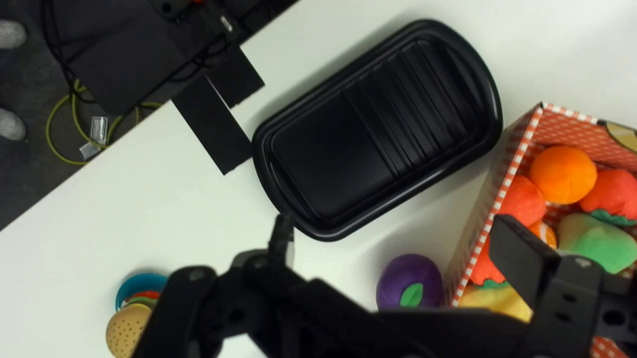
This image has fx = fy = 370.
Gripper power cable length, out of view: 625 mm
Q1. Are the camera and the purple toy at pixel (410, 281) separated by more than 64 cm? Write 1 for yes and 0 for no.
A1. 0

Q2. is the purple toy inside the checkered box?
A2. No, it's on the white surface outside the box.

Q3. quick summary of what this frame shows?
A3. A black gripper is over a white table with a ridged black tray, a purple toy, a red-and-white checkered box of colorful toy food, and a toy burger near a blue round item.

Q4. Looking from the camera, how much further away is pixel (74, 202) than the orange plush at pixel (563, 174)? Round it. Answer in a sentence.
A4. In this image, pixel (74, 202) is behind the orange plush at pixel (563, 174) by roughly 12 cm.

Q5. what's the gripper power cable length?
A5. 625 mm

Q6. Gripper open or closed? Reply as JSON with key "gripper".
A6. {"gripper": "open"}

Q7. Compute the depth of the black pan at pixel (344, 129) in camera coordinates. Round it. Answer in a sentence.
A7. The depth at the black pan at pixel (344, 129) is 41 cm.

Q8. please estimate depth for pixel (500, 79)
Round it. Answer in a sentence.
A8. Pixel (500, 79) has a depth from the camera of 39 cm.

